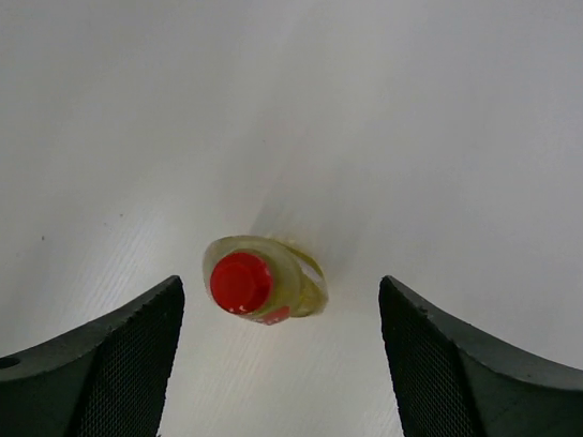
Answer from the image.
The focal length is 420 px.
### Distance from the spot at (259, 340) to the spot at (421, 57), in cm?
31.3 centimeters or so.

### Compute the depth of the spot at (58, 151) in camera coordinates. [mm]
The spot at (58, 151) sits about 427 millimeters away.

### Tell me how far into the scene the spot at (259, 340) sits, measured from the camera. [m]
It's about 0.388 meters away.

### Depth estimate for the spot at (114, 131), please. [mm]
Depth: 425 millimeters.

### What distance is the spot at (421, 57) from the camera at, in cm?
Approximately 41.0 centimeters.

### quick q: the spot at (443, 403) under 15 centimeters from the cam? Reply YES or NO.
YES

